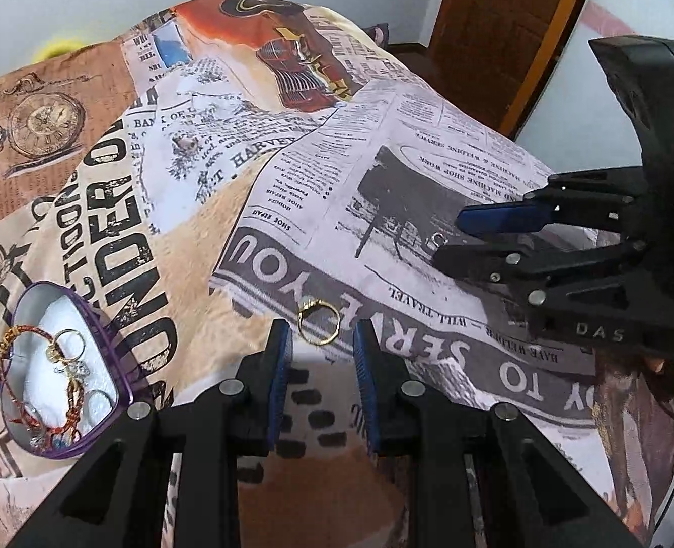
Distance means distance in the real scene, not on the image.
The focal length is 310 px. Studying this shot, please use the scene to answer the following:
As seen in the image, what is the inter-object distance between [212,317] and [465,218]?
0.15m

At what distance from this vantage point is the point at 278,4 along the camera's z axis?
392 mm

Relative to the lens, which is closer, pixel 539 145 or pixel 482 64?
pixel 539 145

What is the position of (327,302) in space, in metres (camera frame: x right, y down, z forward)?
(-0.004, 0.012, 0.133)

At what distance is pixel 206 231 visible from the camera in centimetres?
16.4

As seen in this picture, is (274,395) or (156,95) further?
(156,95)

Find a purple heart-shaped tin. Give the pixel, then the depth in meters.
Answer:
(119, 371), 0.113 meters

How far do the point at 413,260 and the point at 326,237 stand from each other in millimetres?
47

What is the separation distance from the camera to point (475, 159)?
0.22 m

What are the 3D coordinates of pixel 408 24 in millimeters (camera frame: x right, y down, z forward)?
(485, -1575, 1465)

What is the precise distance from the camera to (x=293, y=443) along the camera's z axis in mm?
102

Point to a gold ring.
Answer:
(318, 324)

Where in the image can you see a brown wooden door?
(510, 13)

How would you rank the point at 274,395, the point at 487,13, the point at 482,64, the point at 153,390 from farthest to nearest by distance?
the point at 482,64
the point at 487,13
the point at 153,390
the point at 274,395

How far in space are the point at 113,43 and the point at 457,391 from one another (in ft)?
2.44

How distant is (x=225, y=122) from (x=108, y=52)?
0.45 m

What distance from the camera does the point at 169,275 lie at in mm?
163

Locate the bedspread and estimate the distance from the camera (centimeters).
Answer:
(274, 188), 15.6 centimeters

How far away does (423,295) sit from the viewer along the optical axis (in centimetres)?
14.6

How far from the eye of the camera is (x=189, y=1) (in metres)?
0.39

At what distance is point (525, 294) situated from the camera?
0.354 feet
